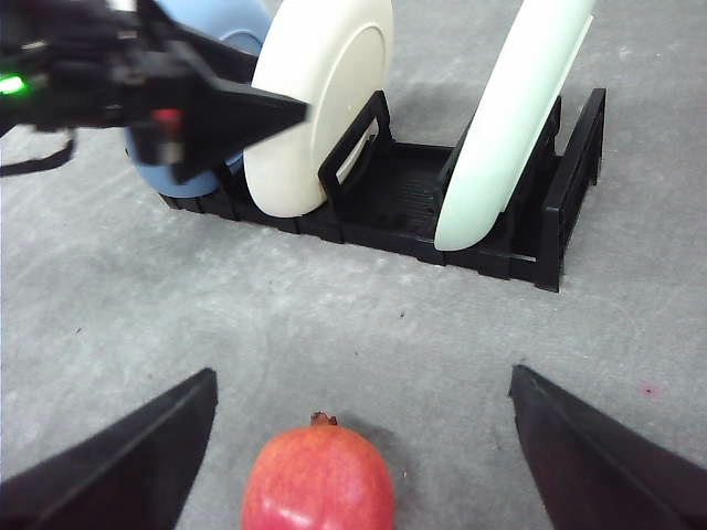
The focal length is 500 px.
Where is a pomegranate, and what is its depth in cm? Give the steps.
Location: (319, 481)
Edges: (251, 470), (388, 470)
Size in the image = 388 − 251 = 137 px
Real size ≈ 7.0 cm
Depth = focal length × real size / size in the image = 500 × 7.0 / 137 = 25.5 cm
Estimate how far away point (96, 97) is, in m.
0.245
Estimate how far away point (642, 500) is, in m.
0.072
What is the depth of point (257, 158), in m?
0.334
